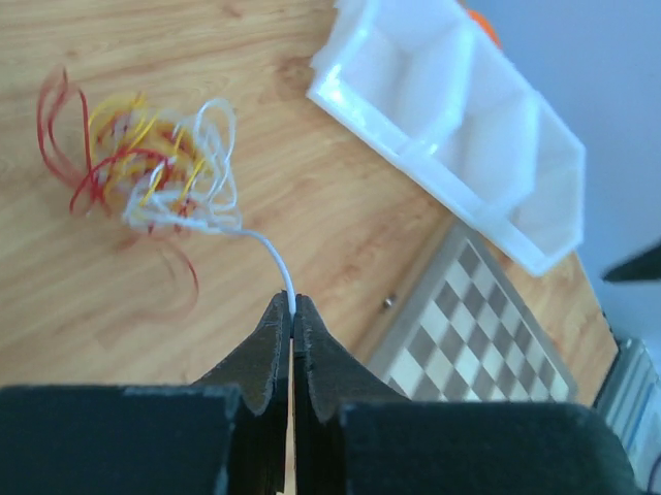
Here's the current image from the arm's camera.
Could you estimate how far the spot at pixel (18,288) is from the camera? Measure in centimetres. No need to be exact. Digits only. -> 25
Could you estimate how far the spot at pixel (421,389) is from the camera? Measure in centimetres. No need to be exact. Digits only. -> 41
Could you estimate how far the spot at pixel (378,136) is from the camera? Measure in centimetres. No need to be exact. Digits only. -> 42
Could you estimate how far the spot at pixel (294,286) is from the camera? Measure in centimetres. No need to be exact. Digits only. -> 37
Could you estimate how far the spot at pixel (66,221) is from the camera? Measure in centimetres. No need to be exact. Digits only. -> 27
